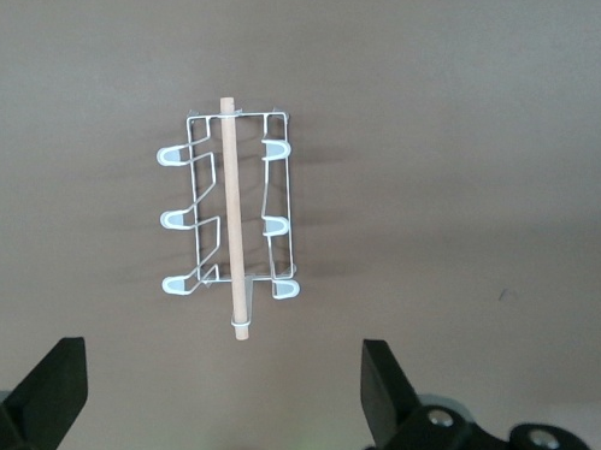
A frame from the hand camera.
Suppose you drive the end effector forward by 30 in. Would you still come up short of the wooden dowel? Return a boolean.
False
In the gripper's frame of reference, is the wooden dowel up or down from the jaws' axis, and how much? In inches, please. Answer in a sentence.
The vertical component of the wooden dowel's offset from the gripper axis, in the wrist image, is 4.8 in up.
